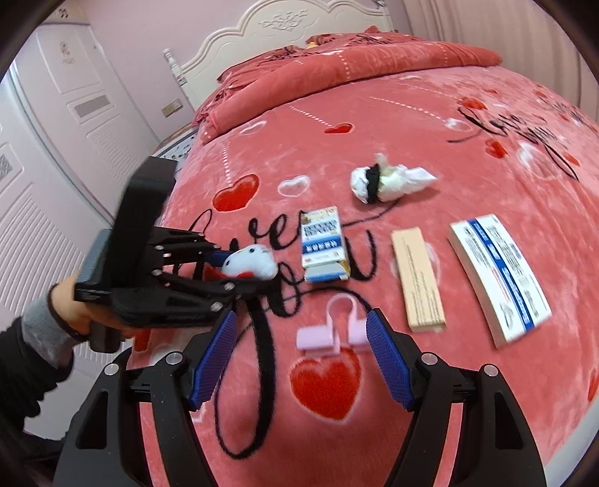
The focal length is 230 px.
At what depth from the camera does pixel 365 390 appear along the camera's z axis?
13.8cm

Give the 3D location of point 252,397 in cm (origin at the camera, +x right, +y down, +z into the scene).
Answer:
(-3.7, 11.5, 15.9)

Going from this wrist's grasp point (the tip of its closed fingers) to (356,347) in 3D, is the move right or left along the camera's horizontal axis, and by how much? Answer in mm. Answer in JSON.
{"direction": "right", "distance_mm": 43}

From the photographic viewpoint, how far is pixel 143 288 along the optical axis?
13.8 cm

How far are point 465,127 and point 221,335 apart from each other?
474mm

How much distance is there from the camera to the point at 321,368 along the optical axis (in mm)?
161

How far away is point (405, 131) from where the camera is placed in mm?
328

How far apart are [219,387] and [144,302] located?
100 mm

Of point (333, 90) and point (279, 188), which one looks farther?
point (333, 90)

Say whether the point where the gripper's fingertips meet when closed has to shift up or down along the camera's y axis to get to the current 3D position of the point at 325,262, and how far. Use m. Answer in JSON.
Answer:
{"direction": "up", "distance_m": 0.030}

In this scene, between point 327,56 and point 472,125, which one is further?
point 327,56

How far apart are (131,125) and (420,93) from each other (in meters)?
1.758

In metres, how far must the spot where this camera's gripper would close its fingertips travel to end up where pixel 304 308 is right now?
0.071

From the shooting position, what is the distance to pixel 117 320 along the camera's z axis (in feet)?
0.425

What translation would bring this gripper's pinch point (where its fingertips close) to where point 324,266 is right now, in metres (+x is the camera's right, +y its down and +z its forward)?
(0.020, -0.027, 0.057)

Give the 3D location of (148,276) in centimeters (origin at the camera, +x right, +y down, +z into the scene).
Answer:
(-11.6, 1.7, 15.3)

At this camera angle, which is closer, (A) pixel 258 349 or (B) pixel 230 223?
(A) pixel 258 349

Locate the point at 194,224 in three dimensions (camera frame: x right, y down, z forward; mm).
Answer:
(-168, -47, 344)

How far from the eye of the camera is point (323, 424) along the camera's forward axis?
13.1 cm

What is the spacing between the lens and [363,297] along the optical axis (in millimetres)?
187

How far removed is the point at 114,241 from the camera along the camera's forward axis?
110mm

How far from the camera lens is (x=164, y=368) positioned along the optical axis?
0.067m

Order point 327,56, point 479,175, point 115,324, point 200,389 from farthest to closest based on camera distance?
point 327,56, point 479,175, point 115,324, point 200,389

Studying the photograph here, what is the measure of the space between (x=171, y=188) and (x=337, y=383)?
0.169 m

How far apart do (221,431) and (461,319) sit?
212 mm

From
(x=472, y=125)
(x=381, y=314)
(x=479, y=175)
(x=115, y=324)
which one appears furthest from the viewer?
(x=472, y=125)

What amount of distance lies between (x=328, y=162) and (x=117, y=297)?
1.027 ft
